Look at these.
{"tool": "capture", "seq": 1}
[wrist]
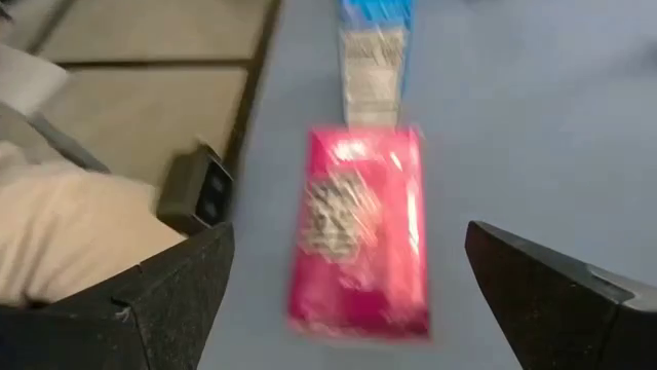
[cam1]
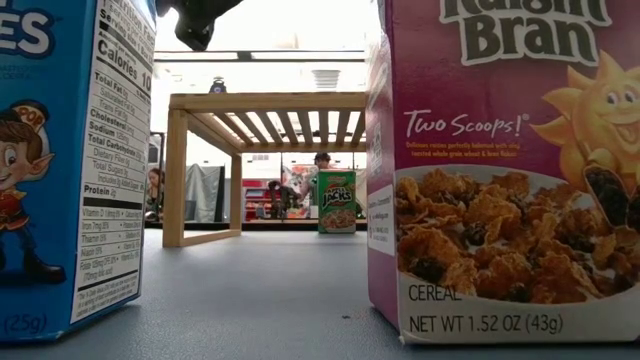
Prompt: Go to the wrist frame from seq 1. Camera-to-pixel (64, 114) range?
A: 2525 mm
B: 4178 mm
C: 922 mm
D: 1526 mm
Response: D

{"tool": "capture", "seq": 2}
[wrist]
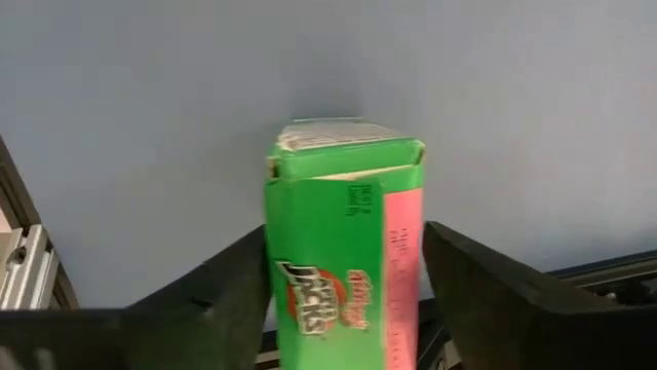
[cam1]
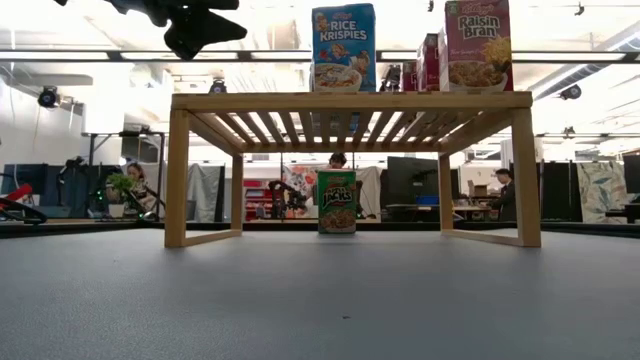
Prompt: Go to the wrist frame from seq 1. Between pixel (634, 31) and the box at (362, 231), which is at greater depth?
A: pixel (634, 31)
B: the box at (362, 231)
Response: A

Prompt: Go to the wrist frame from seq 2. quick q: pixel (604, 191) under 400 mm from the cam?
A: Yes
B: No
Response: A

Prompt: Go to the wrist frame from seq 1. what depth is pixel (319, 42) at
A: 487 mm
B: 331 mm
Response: B

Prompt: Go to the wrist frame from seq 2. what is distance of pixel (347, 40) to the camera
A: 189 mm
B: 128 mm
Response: A

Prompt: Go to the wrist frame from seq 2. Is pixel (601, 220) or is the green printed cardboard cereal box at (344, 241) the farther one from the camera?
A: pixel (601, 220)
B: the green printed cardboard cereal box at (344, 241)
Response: A

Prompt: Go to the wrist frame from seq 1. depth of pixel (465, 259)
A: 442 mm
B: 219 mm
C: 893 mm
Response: B

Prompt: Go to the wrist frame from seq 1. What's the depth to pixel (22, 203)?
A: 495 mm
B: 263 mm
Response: A

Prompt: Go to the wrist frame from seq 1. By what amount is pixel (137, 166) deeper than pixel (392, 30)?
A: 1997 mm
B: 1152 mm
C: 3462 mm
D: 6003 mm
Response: B

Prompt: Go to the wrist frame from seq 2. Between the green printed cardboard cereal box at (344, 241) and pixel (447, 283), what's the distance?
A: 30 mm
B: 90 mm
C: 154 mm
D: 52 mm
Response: A

